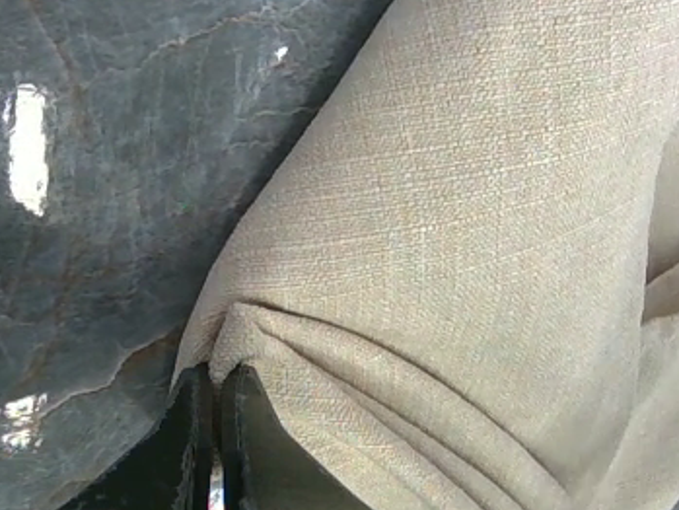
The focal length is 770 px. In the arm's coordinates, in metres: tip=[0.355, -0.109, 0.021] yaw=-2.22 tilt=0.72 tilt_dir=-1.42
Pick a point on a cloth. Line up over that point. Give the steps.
Cloth: pixel (514, 285)
Going straight down, the gripper lands at: (186, 356)
Error right in the picture: about 0.068 m
Error up in the picture: about 0.010 m
Picture right, in the arm's axes = (cos(yaw), sin(yaw)) = (cos(-2.22), sin(-2.22)) = (-0.605, -0.797)
Picture up, in the arm's axes = (-sin(yaw), cos(yaw)) = (0.797, -0.605)
Move = error right * picture right + error up * picture up = 0.068 * (-0.605, -0.797) + 0.010 * (0.797, -0.605) = (-0.033, -0.060) m
Goal = tip + move = (0.355, -0.109) + (-0.033, -0.060) = (0.322, -0.169) m
Distance to move = sqrt((-0.033)^2 + (-0.060)^2) = 0.068 m
Already lined up (within 0.02 m)? 0.068 >= 0.02, so no
